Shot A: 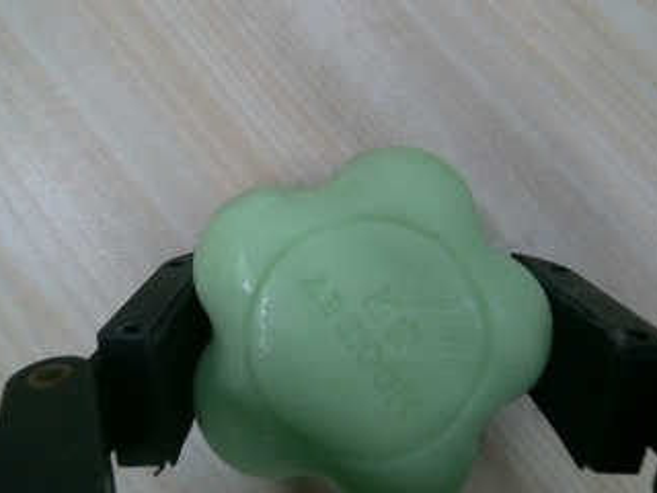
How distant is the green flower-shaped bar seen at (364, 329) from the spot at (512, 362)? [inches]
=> 1.0
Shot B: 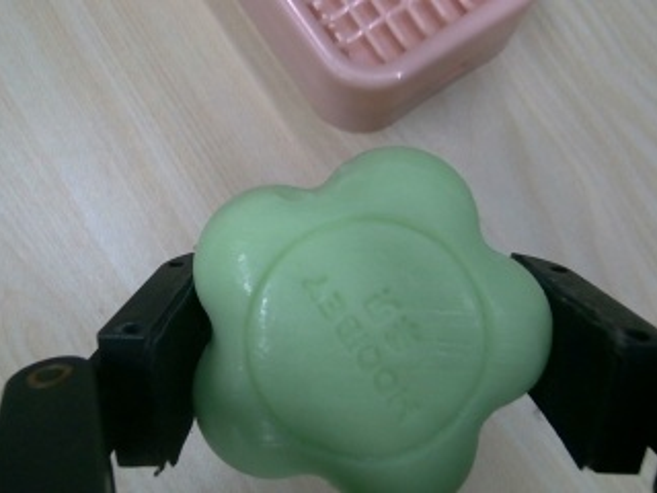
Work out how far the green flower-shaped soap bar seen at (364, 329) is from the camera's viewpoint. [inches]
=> 2.7
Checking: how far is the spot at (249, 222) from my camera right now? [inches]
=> 2.8
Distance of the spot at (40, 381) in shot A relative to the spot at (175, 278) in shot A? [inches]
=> 1.0
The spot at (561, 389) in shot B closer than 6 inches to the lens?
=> Yes.
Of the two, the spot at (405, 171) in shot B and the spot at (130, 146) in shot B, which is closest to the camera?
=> spot at (405, 171) in shot B
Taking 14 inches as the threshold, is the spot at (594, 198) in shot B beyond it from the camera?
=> No.
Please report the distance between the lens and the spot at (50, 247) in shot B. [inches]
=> 6.1
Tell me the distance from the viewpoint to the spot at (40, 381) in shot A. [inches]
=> 2.4
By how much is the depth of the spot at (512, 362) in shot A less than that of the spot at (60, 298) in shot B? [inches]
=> 3.2
